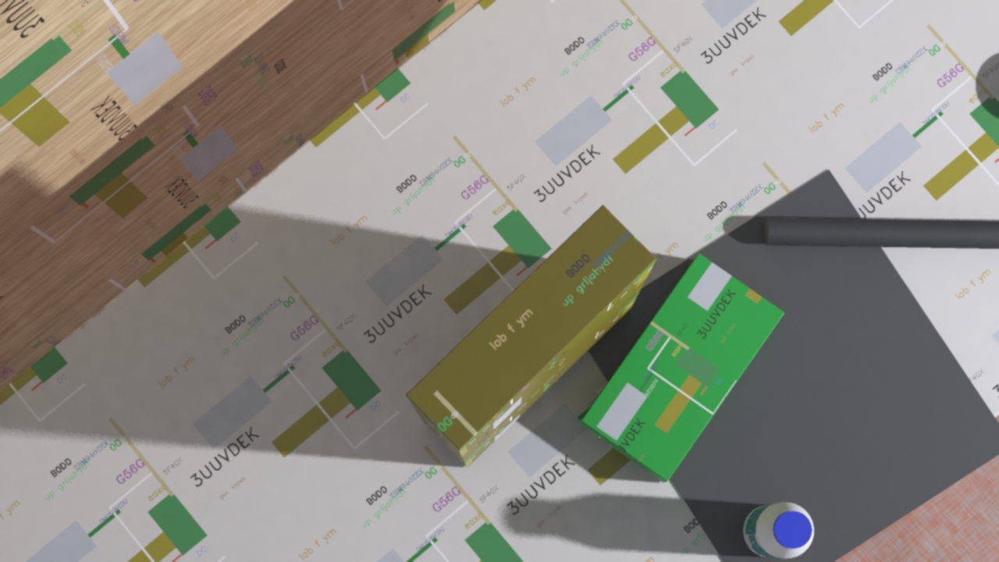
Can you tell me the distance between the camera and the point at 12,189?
69.66 inches

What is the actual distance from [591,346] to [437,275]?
0.151 meters

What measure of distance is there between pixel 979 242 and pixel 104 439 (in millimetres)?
790

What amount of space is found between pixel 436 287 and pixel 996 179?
0.511 meters

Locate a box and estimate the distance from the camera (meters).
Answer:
(681, 368), 1.688 meters

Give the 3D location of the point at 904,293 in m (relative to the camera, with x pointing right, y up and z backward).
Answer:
(0.360, -0.011, -1.736)

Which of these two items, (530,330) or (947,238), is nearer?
(530,330)

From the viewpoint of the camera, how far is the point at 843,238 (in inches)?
67.69

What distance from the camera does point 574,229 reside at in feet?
5.731

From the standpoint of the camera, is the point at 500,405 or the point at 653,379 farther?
the point at 653,379

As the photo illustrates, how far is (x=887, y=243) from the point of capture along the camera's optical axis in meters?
1.722

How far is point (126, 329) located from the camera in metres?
1.736

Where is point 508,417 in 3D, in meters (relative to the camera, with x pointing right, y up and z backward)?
(0.007, -0.110, -1.576)

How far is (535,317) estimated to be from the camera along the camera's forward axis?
4.670 ft

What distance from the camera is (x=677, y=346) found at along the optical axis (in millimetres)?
1690

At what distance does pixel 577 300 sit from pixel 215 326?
1.440 feet

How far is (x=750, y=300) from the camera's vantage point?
1696 millimetres
